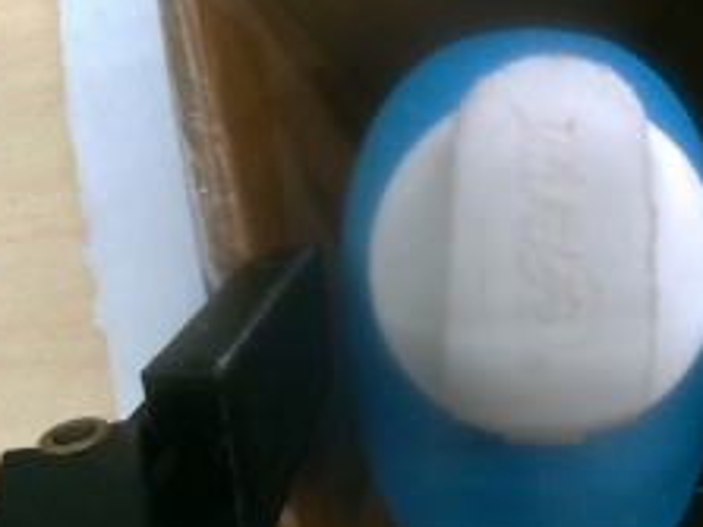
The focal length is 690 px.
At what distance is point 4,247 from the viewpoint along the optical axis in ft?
1.048

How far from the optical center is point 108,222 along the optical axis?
0.299 meters

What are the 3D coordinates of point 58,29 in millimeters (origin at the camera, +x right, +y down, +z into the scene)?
(-119, -97, 309)

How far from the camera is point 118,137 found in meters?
0.297

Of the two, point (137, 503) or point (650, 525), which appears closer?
point (137, 503)

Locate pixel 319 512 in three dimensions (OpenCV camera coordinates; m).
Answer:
(-0.004, 0.035, 0.099)

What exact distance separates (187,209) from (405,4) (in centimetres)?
16.9

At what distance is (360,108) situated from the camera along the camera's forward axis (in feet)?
0.594

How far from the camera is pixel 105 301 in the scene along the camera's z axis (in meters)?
0.301

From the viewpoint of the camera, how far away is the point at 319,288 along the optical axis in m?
0.096

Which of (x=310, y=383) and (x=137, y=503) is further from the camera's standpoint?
(x=310, y=383)

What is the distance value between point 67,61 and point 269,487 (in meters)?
0.270

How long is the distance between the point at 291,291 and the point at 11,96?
0.277 meters

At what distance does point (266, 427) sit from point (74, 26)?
0.271 meters

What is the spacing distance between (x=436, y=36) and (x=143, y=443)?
116mm

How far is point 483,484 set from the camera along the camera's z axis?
83 millimetres

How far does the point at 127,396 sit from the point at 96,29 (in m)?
0.149

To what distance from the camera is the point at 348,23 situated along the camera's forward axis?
0.145 m

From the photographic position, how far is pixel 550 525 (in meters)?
0.083

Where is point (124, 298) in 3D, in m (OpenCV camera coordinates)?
(-0.089, 0.014, 0.298)
